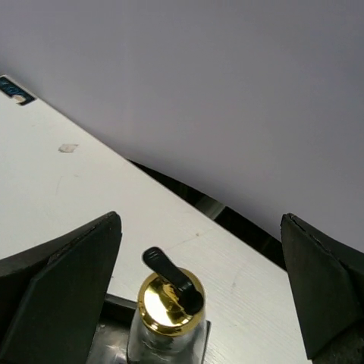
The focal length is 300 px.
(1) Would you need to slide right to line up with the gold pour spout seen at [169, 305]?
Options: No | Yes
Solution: No
